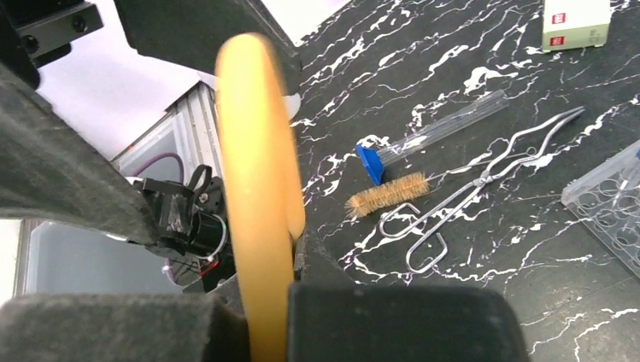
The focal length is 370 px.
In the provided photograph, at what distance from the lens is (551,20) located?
0.385 m

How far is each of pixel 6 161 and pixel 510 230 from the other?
0.384 meters

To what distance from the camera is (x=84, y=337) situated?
0.100ft

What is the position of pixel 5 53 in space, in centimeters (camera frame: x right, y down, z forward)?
(-9.5, -3.9, 11.0)

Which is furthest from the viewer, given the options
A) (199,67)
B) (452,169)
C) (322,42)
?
(322,42)

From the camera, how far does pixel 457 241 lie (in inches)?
15.02

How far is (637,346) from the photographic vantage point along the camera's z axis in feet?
0.946

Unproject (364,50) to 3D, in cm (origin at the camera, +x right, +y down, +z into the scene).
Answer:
(6.4, -18.8, 53.8)

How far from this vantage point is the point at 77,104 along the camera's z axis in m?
0.635

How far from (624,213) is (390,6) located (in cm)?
39.7

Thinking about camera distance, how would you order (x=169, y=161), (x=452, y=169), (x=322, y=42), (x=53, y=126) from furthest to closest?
(x=169, y=161), (x=322, y=42), (x=452, y=169), (x=53, y=126)

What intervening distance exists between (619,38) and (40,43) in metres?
0.485

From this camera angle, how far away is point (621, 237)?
315mm

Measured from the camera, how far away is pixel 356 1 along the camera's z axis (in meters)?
0.584

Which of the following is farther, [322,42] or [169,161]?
[169,161]

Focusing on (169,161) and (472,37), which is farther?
(169,161)

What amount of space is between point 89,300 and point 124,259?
68.7 centimetres

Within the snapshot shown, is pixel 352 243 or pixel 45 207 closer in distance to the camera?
pixel 45 207

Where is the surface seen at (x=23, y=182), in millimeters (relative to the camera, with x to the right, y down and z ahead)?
(-66, 0, 81)

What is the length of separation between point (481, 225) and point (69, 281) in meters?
0.723

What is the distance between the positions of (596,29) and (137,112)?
0.702 meters

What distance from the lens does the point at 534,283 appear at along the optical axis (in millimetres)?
336

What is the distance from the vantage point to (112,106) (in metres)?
0.664
